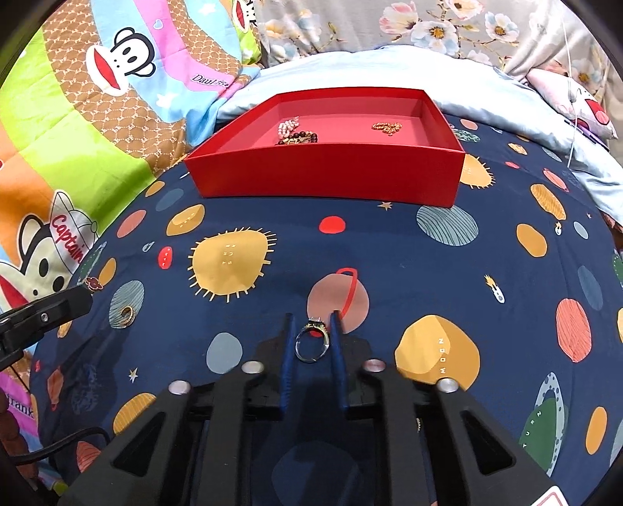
By how much does the camera's distance to pixel [206, 242] exceed its distance to pixel [312, 424]?
Answer:
83 mm
Quick one: depth of pixel [127, 213]?
Answer:
262 mm
What's the camera depth reading for pixel [477, 389]?
Answer:
88 mm
